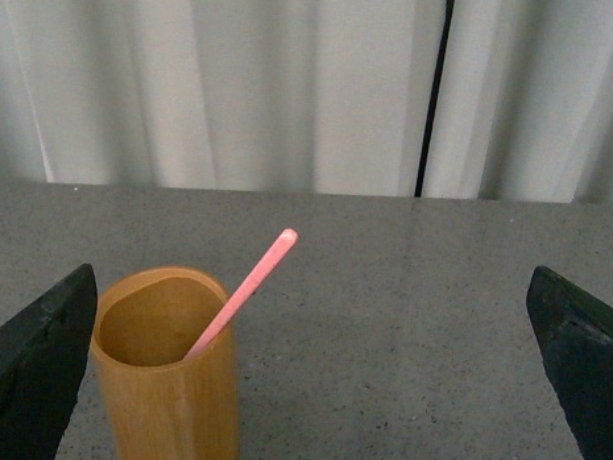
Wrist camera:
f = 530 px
The left/right gap between the gripper fingers and the cup @ (172, 406) measures 54 mm to the left.
For the fingertips to be even with the cup @ (172, 406), the arm must advance 97 mm.
